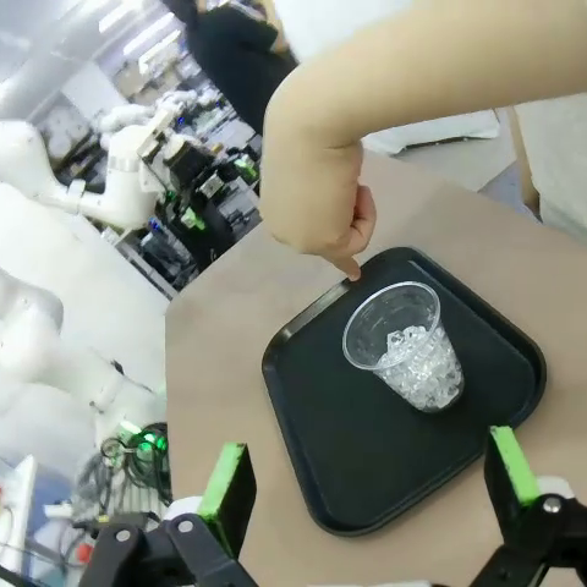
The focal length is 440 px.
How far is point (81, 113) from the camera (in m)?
4.58
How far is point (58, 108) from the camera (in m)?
4.47
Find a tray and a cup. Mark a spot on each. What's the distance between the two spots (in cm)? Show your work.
Tray: at (371, 455), depth ≈ 41.4 cm
Cup: at (395, 339), depth ≈ 40.8 cm
Gap in the image plane ≈ 11.7 cm
Depth gap = 41.4 − 40.8 = 0.6 cm
Total distance = √(gap in the image plane² + depth gap²) = √(11.7² + 0.6²) = 11.7 cm
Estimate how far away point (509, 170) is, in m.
2.12
